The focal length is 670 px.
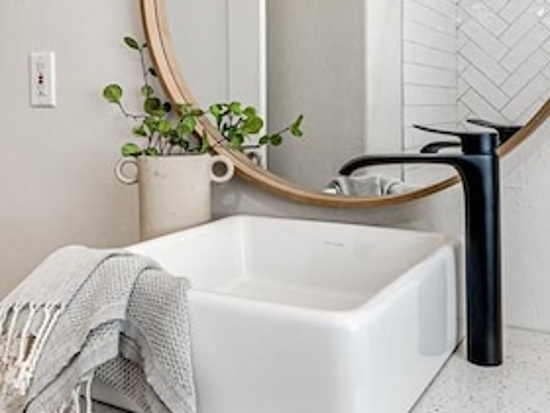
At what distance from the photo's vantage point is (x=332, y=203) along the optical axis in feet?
3.53

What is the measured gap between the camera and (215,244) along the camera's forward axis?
1042 millimetres

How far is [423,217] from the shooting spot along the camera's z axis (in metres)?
1.02

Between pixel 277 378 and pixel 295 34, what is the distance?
0.63m

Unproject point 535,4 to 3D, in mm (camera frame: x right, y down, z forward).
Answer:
(360, -278, 893)

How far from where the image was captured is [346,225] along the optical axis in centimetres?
103

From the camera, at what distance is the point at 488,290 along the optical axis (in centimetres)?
82

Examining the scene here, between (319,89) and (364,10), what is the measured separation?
5.7 inches

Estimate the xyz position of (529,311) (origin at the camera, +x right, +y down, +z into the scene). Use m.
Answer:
(0.36, 0.14, 0.95)

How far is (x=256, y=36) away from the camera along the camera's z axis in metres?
1.13

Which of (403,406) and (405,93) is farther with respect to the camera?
(405,93)

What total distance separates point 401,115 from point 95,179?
63 cm

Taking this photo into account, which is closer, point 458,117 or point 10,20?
point 458,117

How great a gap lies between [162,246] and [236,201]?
267 mm

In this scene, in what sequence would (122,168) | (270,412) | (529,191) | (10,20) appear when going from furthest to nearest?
(10,20), (122,168), (529,191), (270,412)

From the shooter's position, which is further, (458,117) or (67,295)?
(458,117)

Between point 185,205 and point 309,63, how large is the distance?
30 centimetres

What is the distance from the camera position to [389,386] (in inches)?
26.5

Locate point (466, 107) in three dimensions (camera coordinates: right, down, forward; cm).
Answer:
(28, -15, 96)

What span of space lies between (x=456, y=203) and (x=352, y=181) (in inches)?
6.6

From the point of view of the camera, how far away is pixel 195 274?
999mm

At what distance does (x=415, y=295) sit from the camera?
0.74 metres

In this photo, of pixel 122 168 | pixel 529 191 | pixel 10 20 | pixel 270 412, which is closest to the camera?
pixel 270 412
